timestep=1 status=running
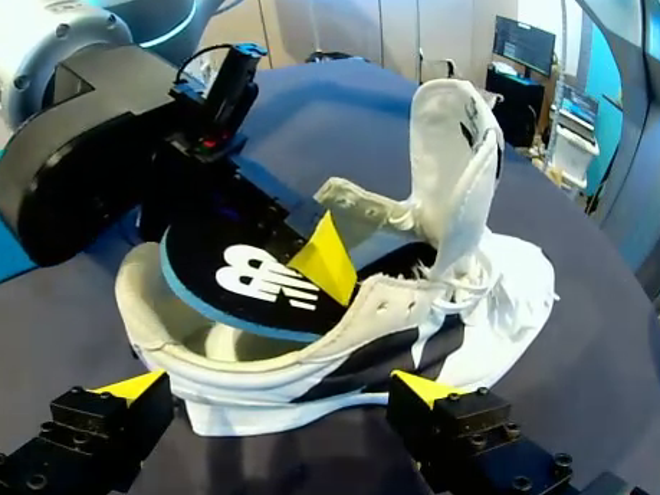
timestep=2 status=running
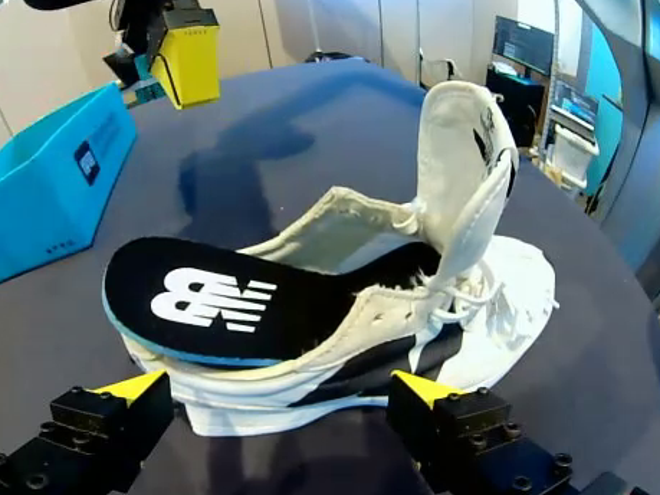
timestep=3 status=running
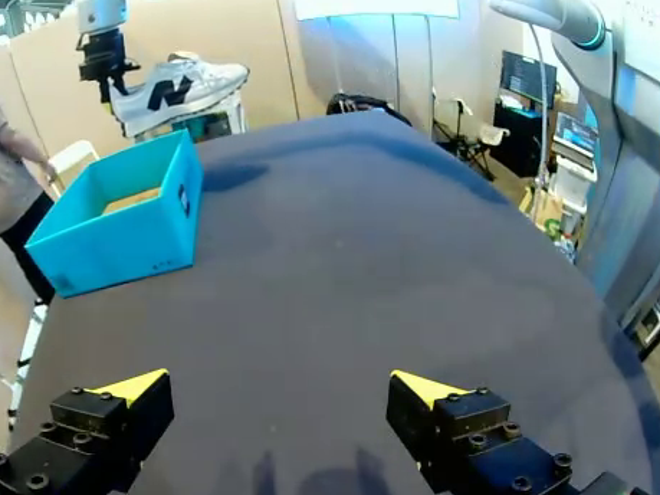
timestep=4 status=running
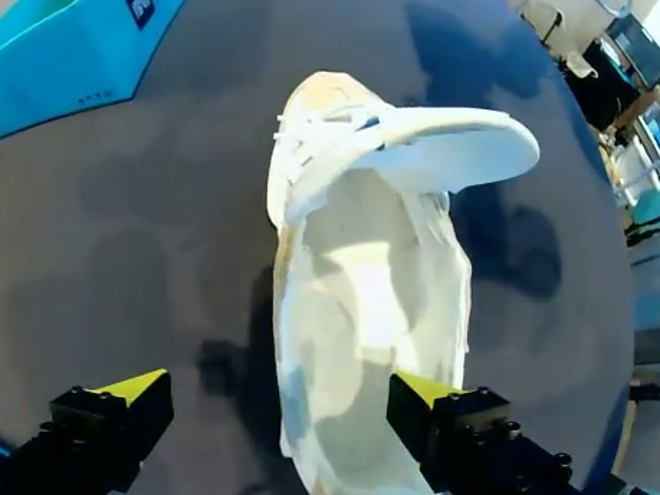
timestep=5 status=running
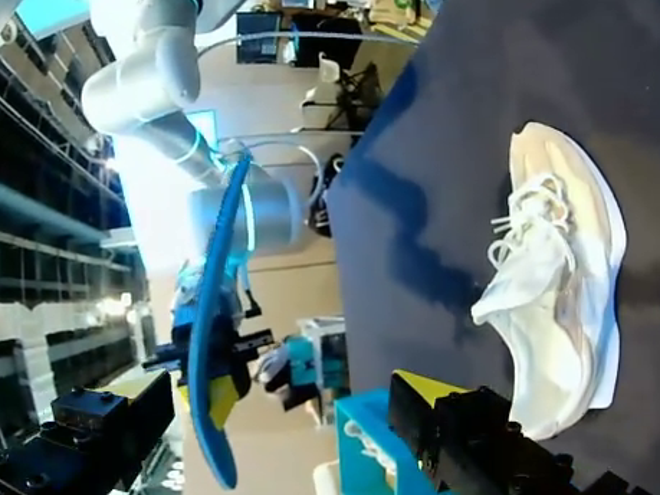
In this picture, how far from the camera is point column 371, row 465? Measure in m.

0.686m

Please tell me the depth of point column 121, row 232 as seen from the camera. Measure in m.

5.667m

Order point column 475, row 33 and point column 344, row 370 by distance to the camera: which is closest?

point column 475, row 33

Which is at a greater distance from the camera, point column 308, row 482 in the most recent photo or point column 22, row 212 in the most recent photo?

point column 22, row 212 in the most recent photo

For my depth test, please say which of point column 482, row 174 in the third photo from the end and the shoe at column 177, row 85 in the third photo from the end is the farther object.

point column 482, row 174 in the third photo from the end

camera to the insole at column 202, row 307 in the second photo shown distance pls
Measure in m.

0.113m

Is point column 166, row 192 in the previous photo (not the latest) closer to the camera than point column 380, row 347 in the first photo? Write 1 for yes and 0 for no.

0

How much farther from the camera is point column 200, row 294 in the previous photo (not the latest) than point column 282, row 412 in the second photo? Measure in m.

0.048m

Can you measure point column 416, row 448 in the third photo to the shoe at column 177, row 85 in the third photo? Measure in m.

0.624m

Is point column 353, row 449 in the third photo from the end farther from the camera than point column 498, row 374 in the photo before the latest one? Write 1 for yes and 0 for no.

1

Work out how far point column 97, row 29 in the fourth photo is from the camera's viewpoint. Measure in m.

0.159m

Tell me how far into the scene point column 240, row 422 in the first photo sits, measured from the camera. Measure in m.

0.155m

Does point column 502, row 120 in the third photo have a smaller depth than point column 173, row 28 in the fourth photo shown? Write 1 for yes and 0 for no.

0

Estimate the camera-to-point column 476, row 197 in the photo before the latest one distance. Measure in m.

0.253m

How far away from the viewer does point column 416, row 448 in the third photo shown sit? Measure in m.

0.083m

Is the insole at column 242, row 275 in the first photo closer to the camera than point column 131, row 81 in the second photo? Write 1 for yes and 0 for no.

1

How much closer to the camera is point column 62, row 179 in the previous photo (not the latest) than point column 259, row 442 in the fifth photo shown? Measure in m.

2.015m

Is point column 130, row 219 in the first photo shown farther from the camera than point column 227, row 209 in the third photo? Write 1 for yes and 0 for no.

0

